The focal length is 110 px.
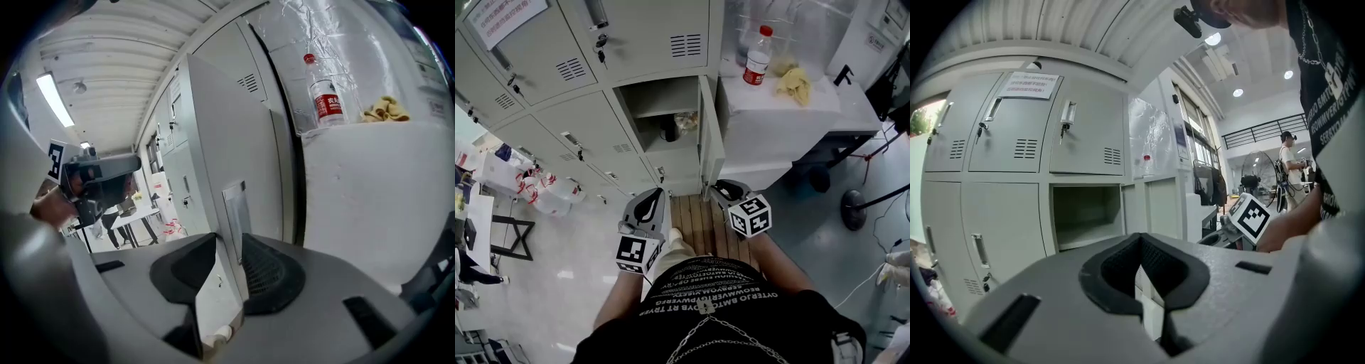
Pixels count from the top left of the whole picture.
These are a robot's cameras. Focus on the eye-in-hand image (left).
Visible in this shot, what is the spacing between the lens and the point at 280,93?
0.255 metres

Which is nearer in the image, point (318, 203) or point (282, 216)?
point (318, 203)

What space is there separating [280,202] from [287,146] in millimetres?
155

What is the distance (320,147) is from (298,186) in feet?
0.525

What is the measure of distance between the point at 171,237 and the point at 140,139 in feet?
12.420

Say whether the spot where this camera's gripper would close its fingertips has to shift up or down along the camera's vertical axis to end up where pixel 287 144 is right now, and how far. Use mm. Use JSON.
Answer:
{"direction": "up", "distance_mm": 149}

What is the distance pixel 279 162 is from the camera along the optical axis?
10.90 inches

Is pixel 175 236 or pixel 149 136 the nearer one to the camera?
pixel 175 236

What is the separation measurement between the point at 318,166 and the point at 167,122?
83.1cm

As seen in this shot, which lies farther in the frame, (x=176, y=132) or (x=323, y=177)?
(x=176, y=132)

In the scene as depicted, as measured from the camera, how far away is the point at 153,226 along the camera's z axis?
2.617 meters

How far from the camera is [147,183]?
3.622 metres

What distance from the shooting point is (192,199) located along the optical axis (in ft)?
2.064

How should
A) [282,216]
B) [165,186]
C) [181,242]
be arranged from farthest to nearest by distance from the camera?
[165,186], [282,216], [181,242]

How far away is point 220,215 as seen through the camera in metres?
0.107

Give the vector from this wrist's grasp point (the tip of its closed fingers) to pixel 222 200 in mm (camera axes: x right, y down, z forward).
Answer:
(1, -34, 2)

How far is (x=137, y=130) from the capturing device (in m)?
2.783

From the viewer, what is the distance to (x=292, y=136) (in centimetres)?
28.8

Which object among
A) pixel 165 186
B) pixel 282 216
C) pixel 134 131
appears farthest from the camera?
pixel 134 131

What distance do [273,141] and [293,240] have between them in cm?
33.9

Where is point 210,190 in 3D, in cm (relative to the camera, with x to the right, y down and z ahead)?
(-1.7, 0.8, 10.3)

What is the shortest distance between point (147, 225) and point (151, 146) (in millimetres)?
2918

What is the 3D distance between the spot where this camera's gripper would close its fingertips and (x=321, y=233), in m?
0.259

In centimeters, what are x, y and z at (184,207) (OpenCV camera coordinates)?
(-33.2, 19.7, 75.3)

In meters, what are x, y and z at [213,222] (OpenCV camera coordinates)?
(-0.016, 0.043, 0.109)

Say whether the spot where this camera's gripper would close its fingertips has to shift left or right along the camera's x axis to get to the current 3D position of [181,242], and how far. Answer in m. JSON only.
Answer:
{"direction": "left", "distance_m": 0.032}

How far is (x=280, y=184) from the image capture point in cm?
28.1
